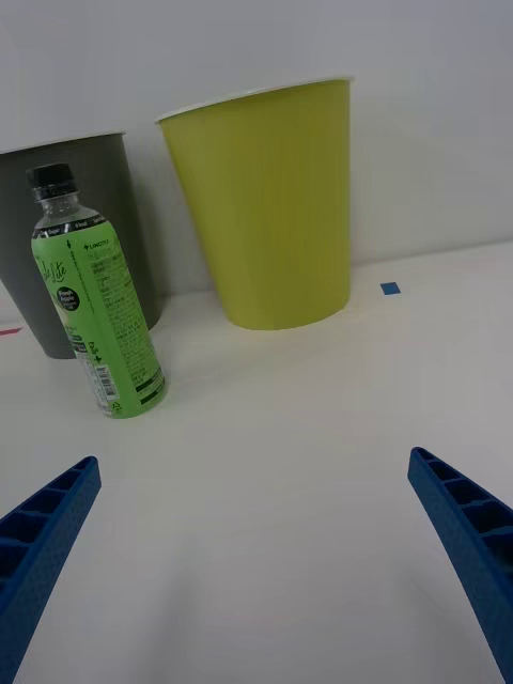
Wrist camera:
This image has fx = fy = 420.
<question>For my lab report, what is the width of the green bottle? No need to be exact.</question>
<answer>About 6 cm across.</answer>
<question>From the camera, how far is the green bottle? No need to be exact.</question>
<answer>The camera is 32 cm from the green bottle.</answer>
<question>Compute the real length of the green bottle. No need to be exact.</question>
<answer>21 cm.</answer>
